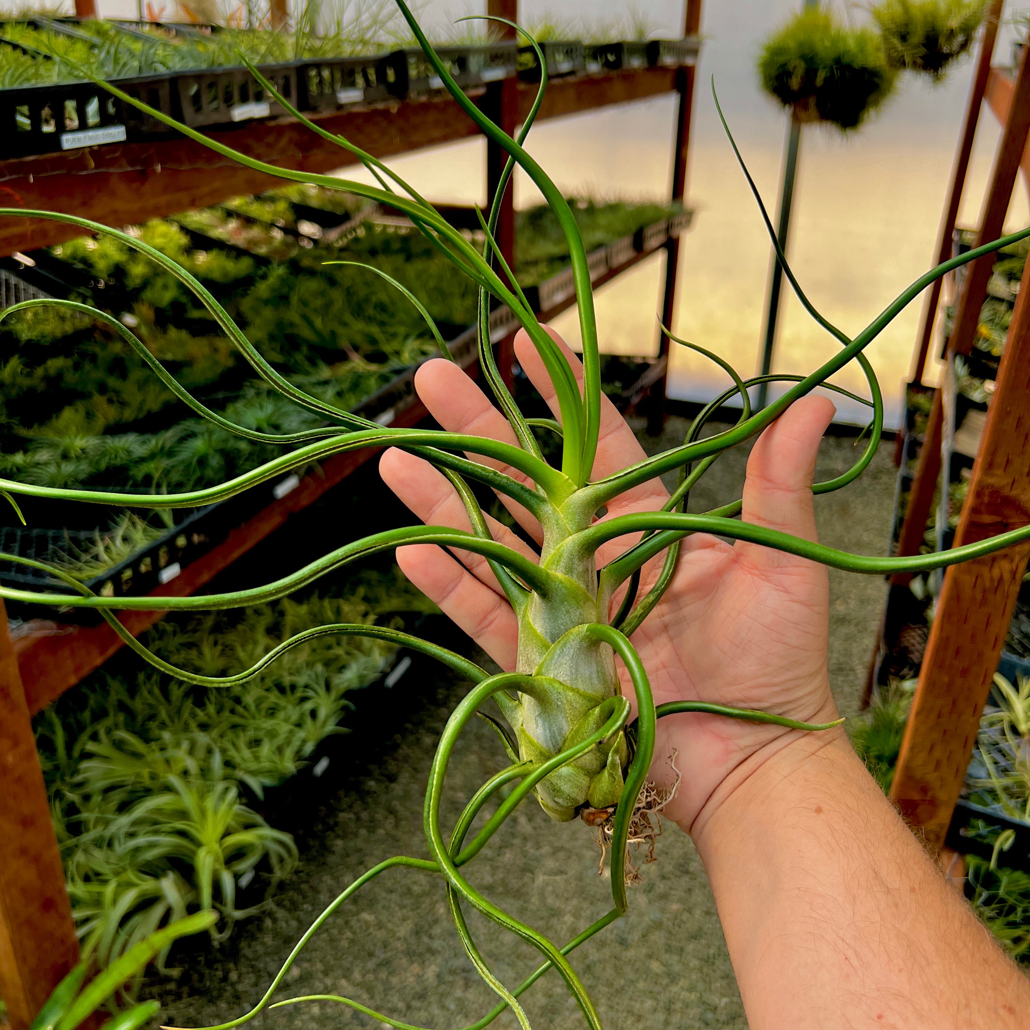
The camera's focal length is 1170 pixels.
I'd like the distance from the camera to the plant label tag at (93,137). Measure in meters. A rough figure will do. 1.3 meters.
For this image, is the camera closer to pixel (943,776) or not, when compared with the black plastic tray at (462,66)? Yes.
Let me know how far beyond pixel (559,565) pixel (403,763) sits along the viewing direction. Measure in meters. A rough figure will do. 1.4 meters.
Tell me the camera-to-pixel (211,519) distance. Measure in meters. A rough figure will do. 1.6 meters.
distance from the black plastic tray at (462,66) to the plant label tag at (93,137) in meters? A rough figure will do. 0.8 meters.
